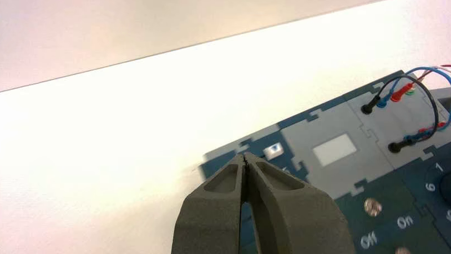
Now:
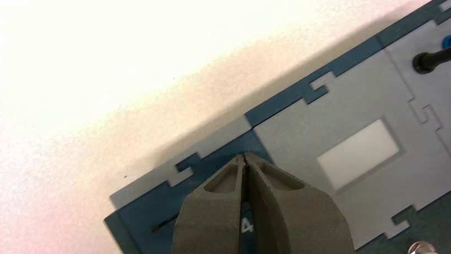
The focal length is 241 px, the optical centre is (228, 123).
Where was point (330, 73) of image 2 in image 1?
[319, 109]
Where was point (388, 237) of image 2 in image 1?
[352, 195]
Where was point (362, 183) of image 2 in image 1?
[337, 164]
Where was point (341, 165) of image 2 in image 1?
[325, 153]
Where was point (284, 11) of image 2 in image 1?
[299, 88]
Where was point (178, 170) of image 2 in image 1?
[241, 145]
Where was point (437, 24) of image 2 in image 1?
[372, 93]
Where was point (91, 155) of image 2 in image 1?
[175, 154]
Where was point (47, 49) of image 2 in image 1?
[163, 93]
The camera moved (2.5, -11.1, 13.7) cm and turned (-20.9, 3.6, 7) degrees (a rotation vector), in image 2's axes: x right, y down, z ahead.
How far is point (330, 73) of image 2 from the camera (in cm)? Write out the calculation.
In image 1: (319, 109)
Lens distortion: small
Without the rotation = (319, 109) rotated by (20.9, -3.6, -7) degrees = (302, 5)
Parallax in y = 5 − 73 = -68 px
Pixels from centre = 5 − 123 = -118 px
Depth = (focal length × move down − pixels from centre × move ahead) / parallax = (241 × (-11.1) − (-118) × 13.7) / (-68) = (-2675.1 − (-1616.6)) / (-68) = -1058.5 / (-68) = 15.6 cm
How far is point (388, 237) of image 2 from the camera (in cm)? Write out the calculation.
In image 1: (352, 195)
Lens distortion: small
Without the rotation = (352, 195) rotated by (20.9, -3.6, -7) degrees = (332, 91)
Parallax in y = 91 − 237 = -146 px
Pixels from centre = 91 − 123 = -32 px
Depth = (focal length × move down − pixels from centre × move ahead) / parallax = (241 × (-11.1) − (-32) × 13.7) / (-146) = (-2675.1 − (-438.4)) / (-146) = -2236.7 / (-146) = 15.3 cm
